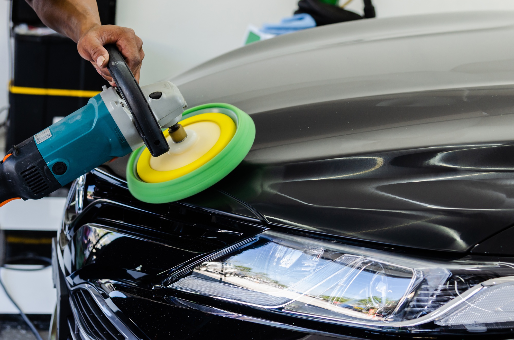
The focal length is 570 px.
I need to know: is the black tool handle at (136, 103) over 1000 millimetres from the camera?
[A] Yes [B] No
[B]
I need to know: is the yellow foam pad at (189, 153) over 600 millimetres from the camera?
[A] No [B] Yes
[B]
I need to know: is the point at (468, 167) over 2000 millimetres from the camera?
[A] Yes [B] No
[B]
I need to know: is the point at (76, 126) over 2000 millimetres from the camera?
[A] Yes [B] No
[B]
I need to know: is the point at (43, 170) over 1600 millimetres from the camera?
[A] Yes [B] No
[B]
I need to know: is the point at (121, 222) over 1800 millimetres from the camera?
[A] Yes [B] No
[B]
